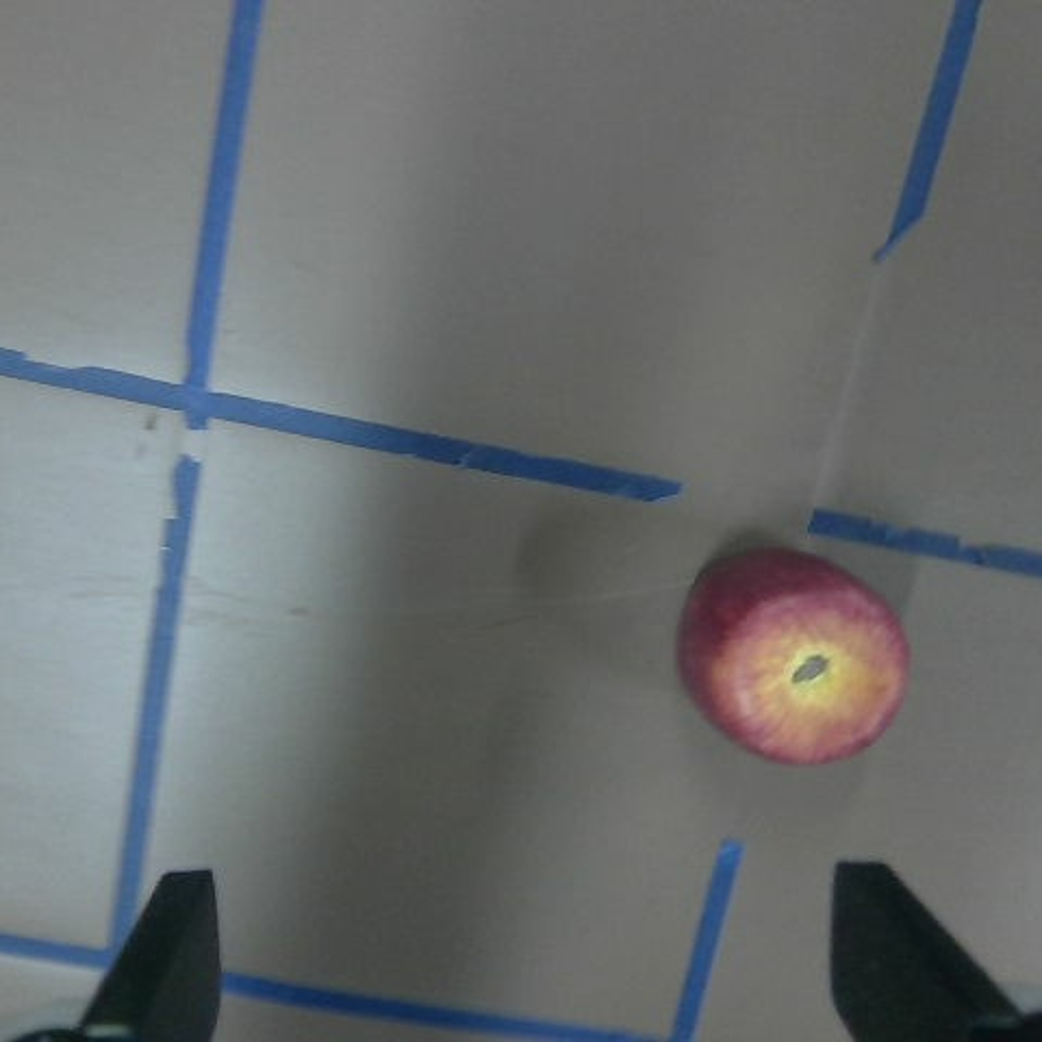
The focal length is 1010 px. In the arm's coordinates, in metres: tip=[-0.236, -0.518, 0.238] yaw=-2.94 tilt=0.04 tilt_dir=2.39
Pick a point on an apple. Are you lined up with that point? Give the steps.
Apple: pixel (789, 650)
Where the gripper would land: (462, 587)
Offset right in the image ≈ 0.105 m
Offset up in the image ≈ -0.011 m
Image right, in the arm's axes = (cos(yaw), sin(yaw)) = (cos(-2.94), sin(-2.94)) = (-0.980, -0.200)
Image up, in the arm's axes = (-sin(yaw), cos(yaw)) = (0.200, -0.980)
Move = offset right × image right + offset up × image up = 0.105 × (-0.980, -0.200) + (-0.011) × (0.200, -0.980) = (-0.105, -0.010) m
Goal = tip + move = (-0.236, -0.518) + (-0.105, -0.010) = (-0.341, -0.528) m
Length of the move = √((-0.105)² + (-0.010)²) = 0.105 m
Lined up (within 0.02 m)? 0.105 ≥ 0.02, so no
